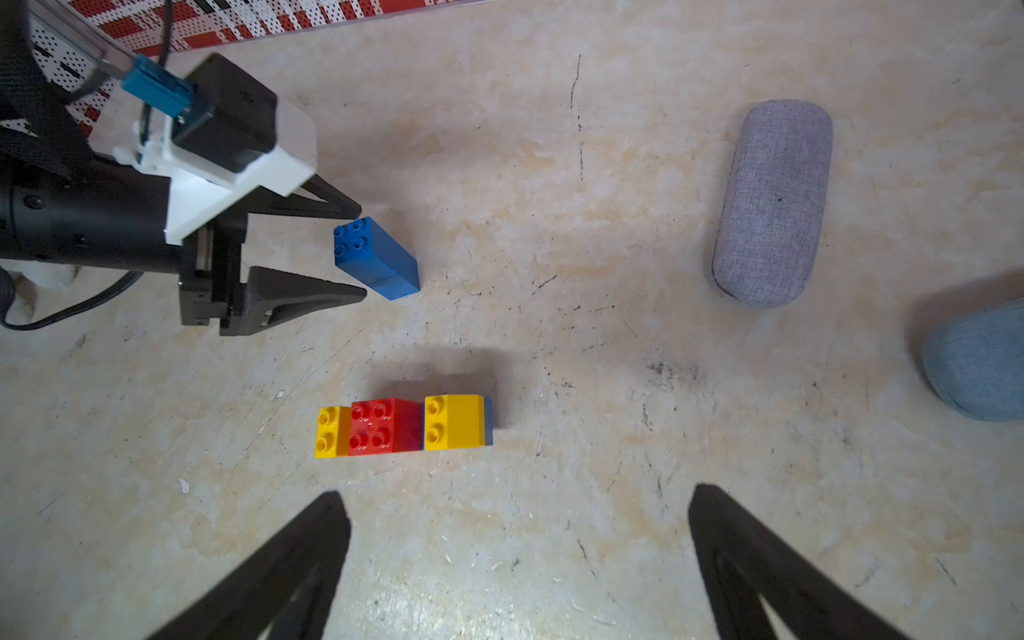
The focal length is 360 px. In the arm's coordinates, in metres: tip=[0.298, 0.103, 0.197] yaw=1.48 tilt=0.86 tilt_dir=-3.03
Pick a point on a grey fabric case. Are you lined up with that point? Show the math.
Grey fabric case: at (772, 201)
Spot straight below the gripper: (574, 486)
Error right in the picture ≈ 0.152 m
Error up in the picture ≈ 0.179 m
Picture right, in the arm's axes = (cos(yaw), sin(yaw)) = (cos(1.48), sin(1.48)) = (0.091, 0.996)
Picture up, in the arm's axes = (-sin(yaw), cos(yaw)) = (-0.996, 0.091)
Move = error right * picture right + error up * picture up = 0.152 * (0.091, 0.996) + 0.179 * (-0.996, 0.091) = (-0.164, 0.168) m
Goal = tip + move = (0.298, 0.103) + (-0.164, 0.168) = (0.134, 0.271) m
Length of the move = sqrt((-0.164)^2 + 0.168^2) = 0.235 m
Lined up (within 0.02 m)? 0.235 >= 0.02, so no
